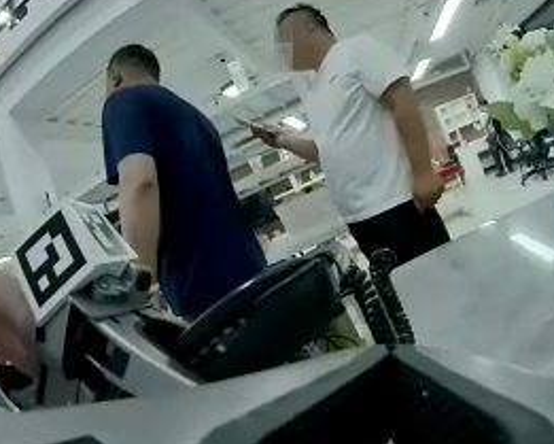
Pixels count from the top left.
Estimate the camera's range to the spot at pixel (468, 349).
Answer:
29.6 cm
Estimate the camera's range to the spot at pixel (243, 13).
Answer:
244.5 cm
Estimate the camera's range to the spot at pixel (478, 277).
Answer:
41.8 cm
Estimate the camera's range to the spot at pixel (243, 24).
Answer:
260.3 cm
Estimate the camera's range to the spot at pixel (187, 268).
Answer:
82.9 cm
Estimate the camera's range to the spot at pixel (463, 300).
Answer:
38.8 cm
